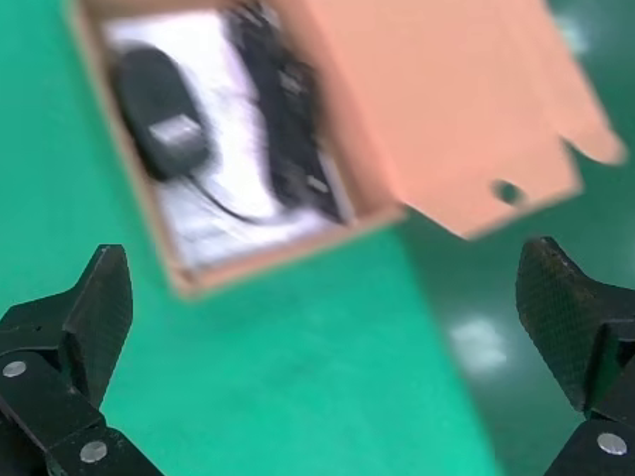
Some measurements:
[INFO] point 300,86 depth from viewpoint (cm): 51
[INFO] point 4,208–point 144,149 distance (cm): 11
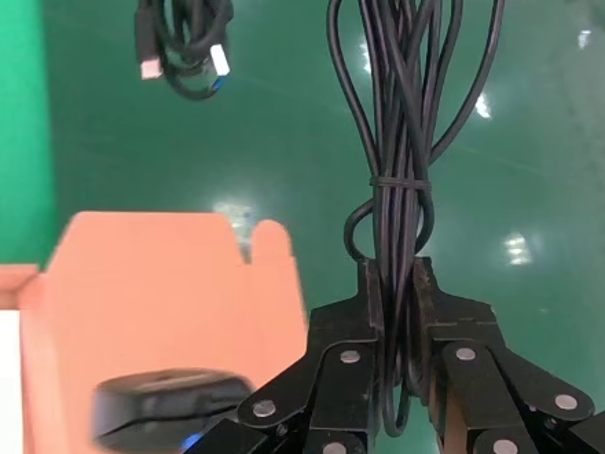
[INFO] point 281,198 depth from viewpoint (cm): 72
[INFO] point 186,262–point 318,358 distance (cm): 43
